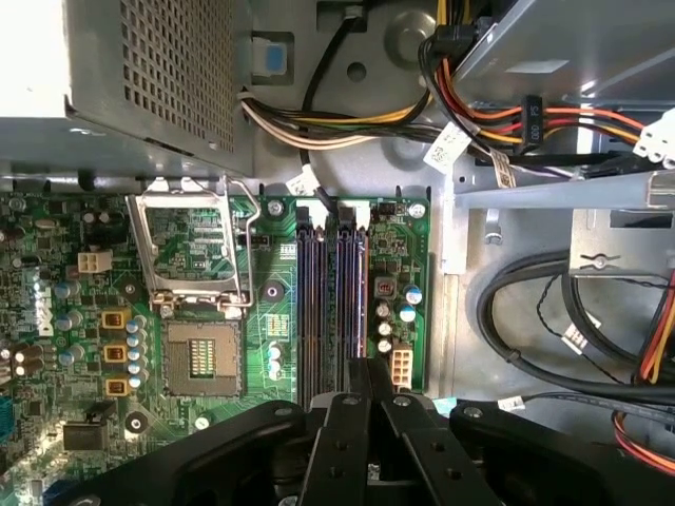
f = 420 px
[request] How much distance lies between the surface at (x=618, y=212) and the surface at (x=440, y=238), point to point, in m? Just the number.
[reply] 0.082
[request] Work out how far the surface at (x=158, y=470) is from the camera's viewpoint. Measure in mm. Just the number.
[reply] 84
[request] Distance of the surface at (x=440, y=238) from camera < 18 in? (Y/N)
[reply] Y.
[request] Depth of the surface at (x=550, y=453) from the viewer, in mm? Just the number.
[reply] 90
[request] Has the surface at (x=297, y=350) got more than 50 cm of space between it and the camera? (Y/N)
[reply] N.
